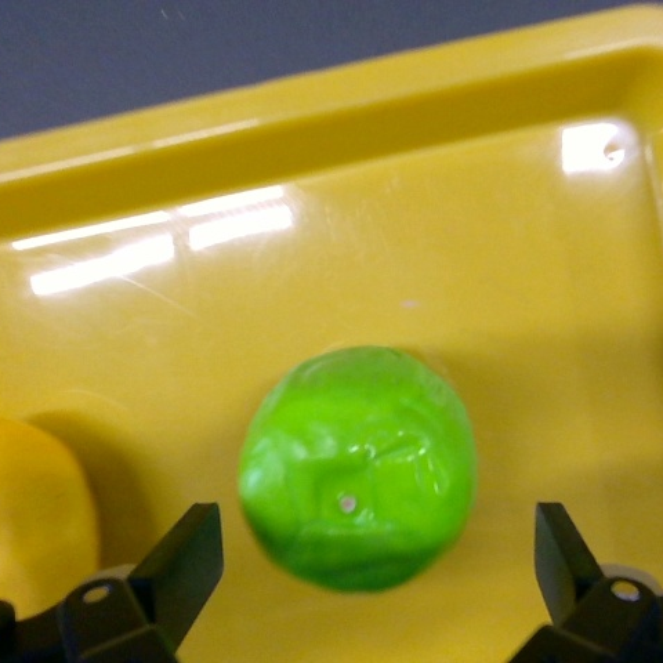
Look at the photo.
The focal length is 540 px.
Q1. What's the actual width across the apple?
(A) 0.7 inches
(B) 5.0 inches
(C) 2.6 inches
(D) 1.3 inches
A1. C

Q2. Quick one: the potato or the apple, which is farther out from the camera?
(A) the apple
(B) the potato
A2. B

